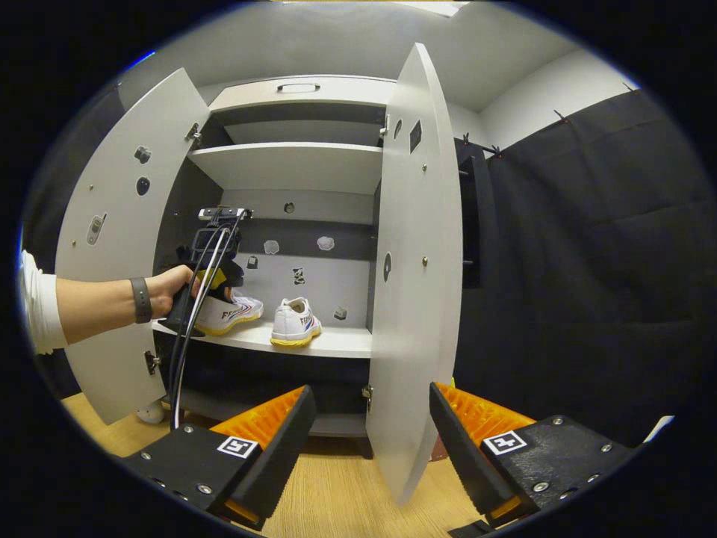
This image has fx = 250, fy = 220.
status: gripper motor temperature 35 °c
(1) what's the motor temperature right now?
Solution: the gripper motor is at 35 °c.
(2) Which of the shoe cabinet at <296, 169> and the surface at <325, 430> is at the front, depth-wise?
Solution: The surface at <325, 430>.
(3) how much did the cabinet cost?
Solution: i can't tell its price from a photo.
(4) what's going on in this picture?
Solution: a person's hand is holding a black device with cables at an open white cabinet with white shoes on a shelf, with gripper jaws in the foreground.
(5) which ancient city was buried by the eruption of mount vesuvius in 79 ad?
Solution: pompeii was buried by that eruption, along with nearby towns like herculaneum.
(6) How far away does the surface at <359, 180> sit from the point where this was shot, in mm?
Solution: Roughly 617 millimetres.
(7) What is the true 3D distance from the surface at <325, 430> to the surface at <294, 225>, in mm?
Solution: Roughly 622 millimetres.
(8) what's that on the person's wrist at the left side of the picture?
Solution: a dark wristband or watch
